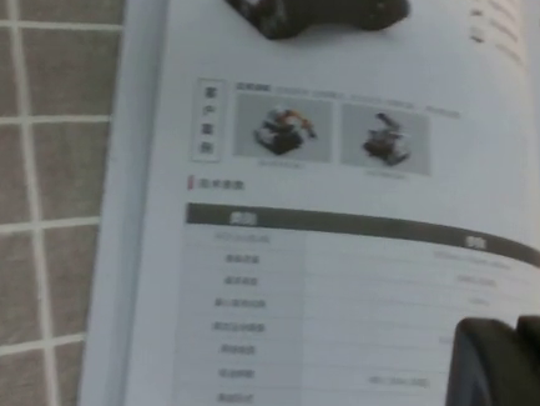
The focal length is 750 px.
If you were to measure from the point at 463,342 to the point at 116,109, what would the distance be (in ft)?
0.67

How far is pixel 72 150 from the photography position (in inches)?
10.81

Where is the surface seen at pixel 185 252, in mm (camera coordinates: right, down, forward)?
(-30, 18, 266)

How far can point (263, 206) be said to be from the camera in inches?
10.87

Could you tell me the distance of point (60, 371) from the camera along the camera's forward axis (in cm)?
24.3

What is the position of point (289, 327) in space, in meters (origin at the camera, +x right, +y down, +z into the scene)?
(0.007, 0.043, 0.262)

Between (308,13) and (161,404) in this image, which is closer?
(161,404)

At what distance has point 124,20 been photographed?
0.31 metres

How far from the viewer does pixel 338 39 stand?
31.3cm

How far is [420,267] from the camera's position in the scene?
0.944 feet

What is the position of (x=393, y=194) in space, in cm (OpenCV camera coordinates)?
(4.7, -0.3, 29.5)

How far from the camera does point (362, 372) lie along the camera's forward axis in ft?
0.87

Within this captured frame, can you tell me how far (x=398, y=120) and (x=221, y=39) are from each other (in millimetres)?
79

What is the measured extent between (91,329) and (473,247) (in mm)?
151

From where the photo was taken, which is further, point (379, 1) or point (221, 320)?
point (379, 1)

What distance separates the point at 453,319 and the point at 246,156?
0.10 meters

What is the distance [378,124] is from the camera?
304 mm

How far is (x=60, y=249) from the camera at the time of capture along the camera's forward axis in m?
0.26

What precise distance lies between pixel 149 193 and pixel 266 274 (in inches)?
2.05

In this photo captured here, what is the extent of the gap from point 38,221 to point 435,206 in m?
0.15

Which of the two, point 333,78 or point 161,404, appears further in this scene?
point 333,78
